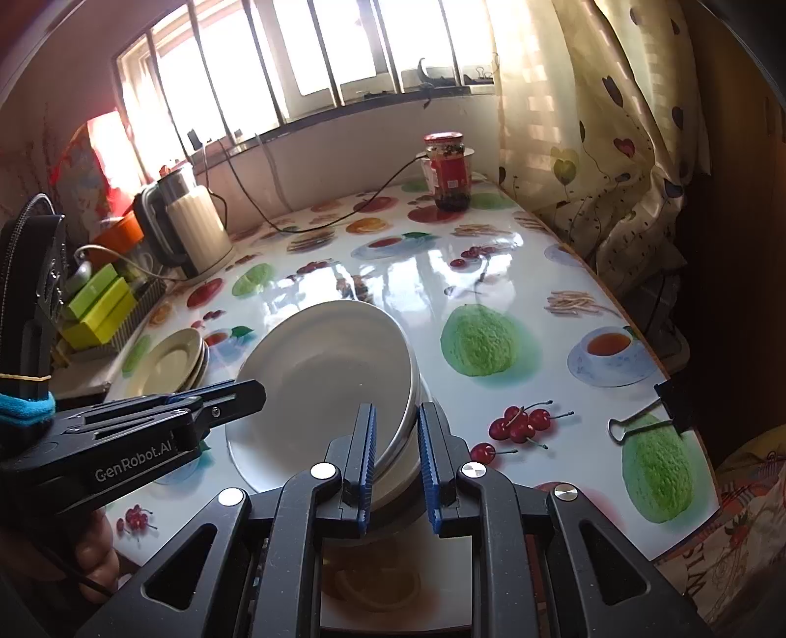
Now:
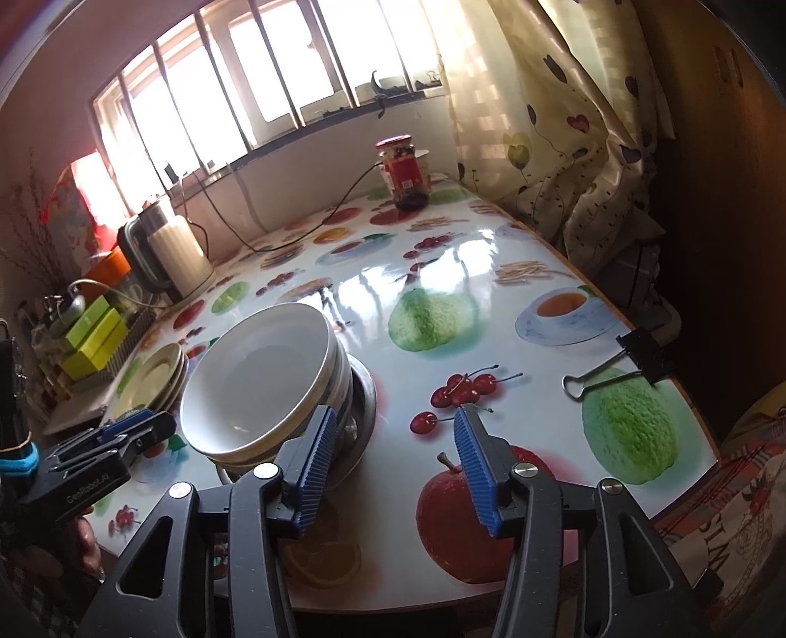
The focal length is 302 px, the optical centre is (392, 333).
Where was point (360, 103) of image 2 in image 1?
[404, 90]
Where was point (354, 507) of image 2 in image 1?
[413, 535]
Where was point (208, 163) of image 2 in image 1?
[235, 132]
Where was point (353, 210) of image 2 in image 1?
[388, 200]
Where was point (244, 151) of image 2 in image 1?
[276, 124]
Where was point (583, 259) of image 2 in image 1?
[613, 284]
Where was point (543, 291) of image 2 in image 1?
[592, 327]
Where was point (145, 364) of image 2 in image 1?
[158, 347]
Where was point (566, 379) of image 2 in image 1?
[611, 422]
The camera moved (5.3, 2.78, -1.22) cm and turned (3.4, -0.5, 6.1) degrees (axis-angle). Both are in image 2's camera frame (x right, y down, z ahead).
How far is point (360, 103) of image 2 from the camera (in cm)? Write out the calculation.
Same point in image 1: (404, 90)
Lens distortion: too large to triangulate
Estimated depth ~ 57.9 cm
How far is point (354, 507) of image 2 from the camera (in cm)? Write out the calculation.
Same point in image 1: (413, 535)
Lens distortion: too large to triangulate
Estimated depth ~ 16.8 cm
